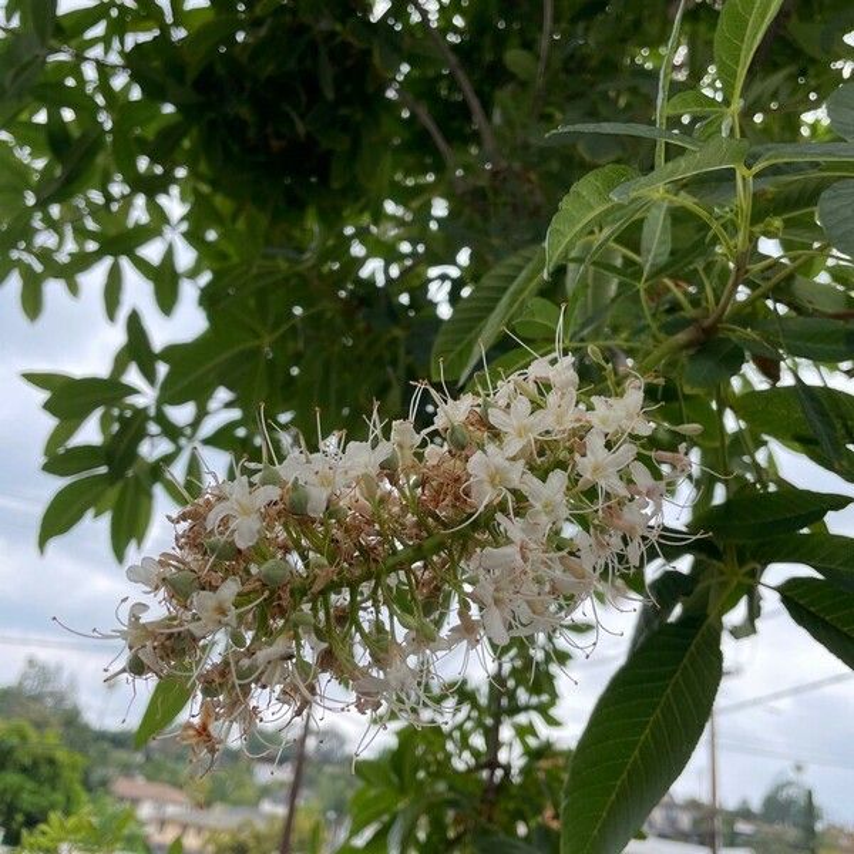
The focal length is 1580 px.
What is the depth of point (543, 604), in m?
0.50
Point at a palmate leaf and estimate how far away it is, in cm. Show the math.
Position in the image: (767, 514)
Opposite edges: (691, 527), (853, 498)
Size in the image = sqrt((853 - 691)**2 + (527 - 498)**2) = 165 px
True size ~ 6.1 cm
Depth = focal length * true size / size in the image = 1580 * 6.1 / 165 = 58.4 cm
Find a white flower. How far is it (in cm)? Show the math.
Position in the image: (242, 510)
Opposite edges: (235, 544), (252, 488)
Size in the image = sqrt((252 - 235)**2 + (544 - 488)**2) = 59 px
True size ~ 1.8 cm
Depth = focal length * true size / size in the image = 1580 * 1.8 / 59 = 48.2 cm
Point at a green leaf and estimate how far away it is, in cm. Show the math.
Position in the image: (641, 735)
Opposite edges: (575, 851), (703, 621)
Size in the image = sqrt((703 - 575)**2 + (851 - 621)**2) = 263 px
True size ~ 9.6 cm
Depth = focal length * true size / size in the image = 1580 * 9.6 / 263 = 57.7 cm
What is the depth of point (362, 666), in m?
0.50
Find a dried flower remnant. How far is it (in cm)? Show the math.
Position in the image: (400, 551)
Opposite edges: (123, 671), (682, 453)
Size in the image = sqrt((682 - 123)**2 + (671 - 453)**2) = 600 px
True size ~ 18.8 cm
Depth = focal length * true size / size in the image = 1580 * 18.8 / 600 = 49.5 cm
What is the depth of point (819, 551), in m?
0.58
